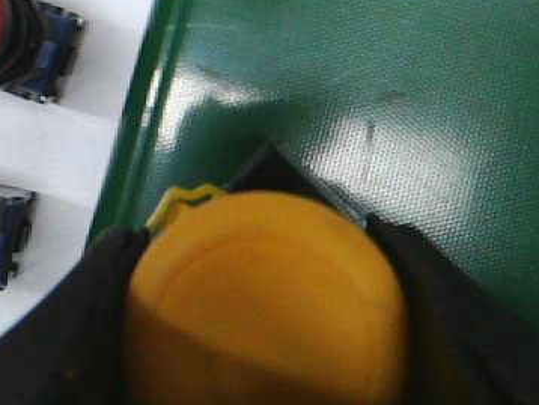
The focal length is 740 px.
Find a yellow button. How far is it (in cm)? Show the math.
Location: (268, 313)
Endpoints: (125, 342), (405, 342)
Size in the image = 405 − 125 = 280 px
Physical size ≈ 3.6 cm
Depth = focal length × physical size / size in the image = 740 × 3.6 / 280 = 9.5 cm
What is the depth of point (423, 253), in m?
0.100
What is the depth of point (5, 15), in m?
0.193
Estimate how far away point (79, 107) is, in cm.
24.7
